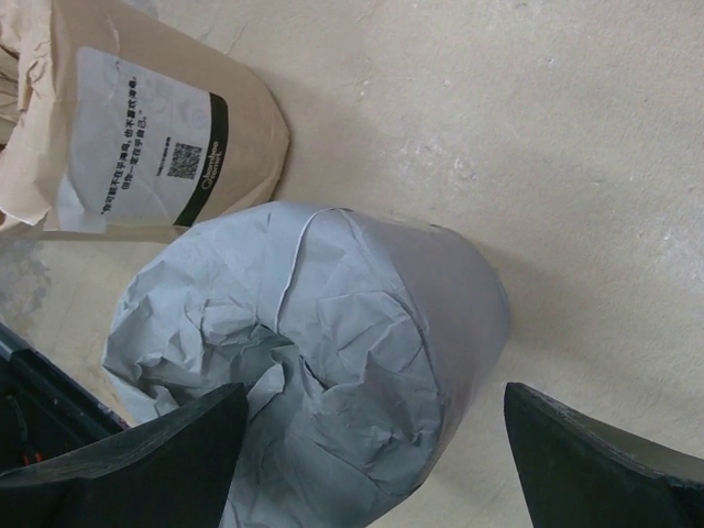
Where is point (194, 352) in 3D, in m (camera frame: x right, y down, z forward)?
(-0.047, 0.027, 0.145)

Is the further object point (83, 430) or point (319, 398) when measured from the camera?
point (83, 430)

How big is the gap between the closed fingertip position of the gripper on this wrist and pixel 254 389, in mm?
36

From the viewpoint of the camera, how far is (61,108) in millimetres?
154

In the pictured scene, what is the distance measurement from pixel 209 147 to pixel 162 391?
0.354 feet

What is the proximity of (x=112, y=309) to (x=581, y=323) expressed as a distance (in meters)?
0.30

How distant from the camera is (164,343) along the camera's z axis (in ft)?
0.48

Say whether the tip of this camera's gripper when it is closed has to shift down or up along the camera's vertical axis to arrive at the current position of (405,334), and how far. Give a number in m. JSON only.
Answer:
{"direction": "up", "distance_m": 0.021}

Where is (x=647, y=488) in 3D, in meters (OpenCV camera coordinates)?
(0.043, 0.033, 0.067)

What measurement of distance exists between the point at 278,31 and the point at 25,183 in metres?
0.16

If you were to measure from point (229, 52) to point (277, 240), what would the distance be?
190mm

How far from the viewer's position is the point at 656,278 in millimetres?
187

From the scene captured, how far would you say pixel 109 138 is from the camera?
6.66 inches

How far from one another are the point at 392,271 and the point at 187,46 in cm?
15.4

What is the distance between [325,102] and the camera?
25.3 cm

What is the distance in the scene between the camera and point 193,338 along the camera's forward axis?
5.73 inches

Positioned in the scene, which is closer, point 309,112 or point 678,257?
point 678,257

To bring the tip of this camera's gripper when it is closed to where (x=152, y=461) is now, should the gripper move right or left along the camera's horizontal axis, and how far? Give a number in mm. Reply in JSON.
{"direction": "left", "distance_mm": 42}

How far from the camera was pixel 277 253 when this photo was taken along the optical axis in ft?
0.44

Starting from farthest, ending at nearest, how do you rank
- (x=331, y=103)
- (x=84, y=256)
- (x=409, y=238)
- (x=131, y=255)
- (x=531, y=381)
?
(x=84, y=256), (x=131, y=255), (x=331, y=103), (x=531, y=381), (x=409, y=238)

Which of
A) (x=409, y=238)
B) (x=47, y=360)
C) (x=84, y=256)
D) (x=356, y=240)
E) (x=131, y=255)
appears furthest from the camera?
(x=47, y=360)

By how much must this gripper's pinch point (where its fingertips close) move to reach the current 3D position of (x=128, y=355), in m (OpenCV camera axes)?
(-0.074, -0.010, 0.002)

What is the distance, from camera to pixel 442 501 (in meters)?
0.24

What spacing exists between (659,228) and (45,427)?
16.38 inches

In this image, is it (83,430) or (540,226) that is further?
(83,430)

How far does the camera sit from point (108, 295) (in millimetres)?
340

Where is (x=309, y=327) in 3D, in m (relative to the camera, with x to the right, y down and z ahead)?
(-0.011, 0.017, 0.131)
